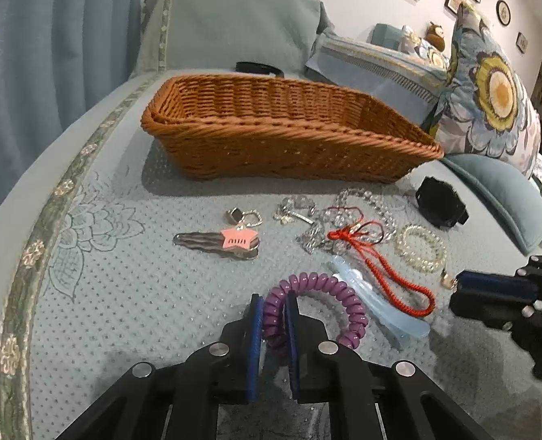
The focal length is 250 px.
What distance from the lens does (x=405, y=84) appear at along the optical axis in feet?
1.728

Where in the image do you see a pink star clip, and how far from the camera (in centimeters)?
[239, 237], 15.3 centimeters

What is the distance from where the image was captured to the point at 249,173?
0.711 feet

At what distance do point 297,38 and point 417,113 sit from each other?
74.3cm

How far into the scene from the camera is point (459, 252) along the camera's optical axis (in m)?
0.194

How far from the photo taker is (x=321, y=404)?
0.094m

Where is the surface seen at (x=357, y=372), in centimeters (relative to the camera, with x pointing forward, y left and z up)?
(6.2, -2.7, -4.6)

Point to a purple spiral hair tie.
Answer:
(330,291)

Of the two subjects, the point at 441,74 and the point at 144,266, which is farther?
the point at 441,74

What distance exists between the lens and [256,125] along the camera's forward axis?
163mm

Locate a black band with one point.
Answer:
(259, 68)

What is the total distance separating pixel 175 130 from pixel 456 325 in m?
0.239

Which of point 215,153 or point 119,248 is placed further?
point 215,153

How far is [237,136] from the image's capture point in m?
0.159

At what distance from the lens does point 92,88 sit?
521 millimetres

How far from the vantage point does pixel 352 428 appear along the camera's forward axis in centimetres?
4.2

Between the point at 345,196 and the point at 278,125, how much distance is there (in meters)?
0.093

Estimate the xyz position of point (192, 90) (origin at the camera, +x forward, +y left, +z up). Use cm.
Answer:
(28.2, 10.1, 17.0)

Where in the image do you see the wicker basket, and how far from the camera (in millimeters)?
(287, 133), 165 millimeters

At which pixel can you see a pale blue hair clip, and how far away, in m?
[373, 299], 0.137 m

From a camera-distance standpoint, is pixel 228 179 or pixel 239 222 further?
pixel 228 179

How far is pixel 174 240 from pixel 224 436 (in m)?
0.122
